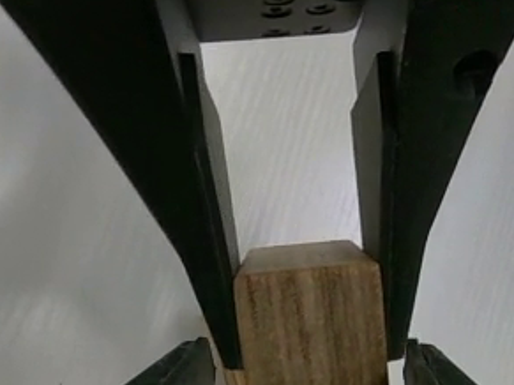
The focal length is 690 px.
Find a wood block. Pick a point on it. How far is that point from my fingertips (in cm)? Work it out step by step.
Where the fingertips would meet: pixel (305, 360), depth ≈ 14.9 cm
Wood block: pixel (308, 299), depth ≈ 14.1 cm
Forward = object depth - fingertip depth = 14.1 - 14.9 = -0.8 cm
Right of the fingertips ≈ 0.1 cm
Down from the fingertips ≈ -1.3 cm
Total distance = sqrt(forward^2 + right^2 + down^2) = sqrt((-0.8)^2 + 0.1^2 + (-1.3)^2) = 1.5 cm
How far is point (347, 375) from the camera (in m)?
0.143
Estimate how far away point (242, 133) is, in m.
0.304
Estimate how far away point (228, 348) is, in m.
0.154
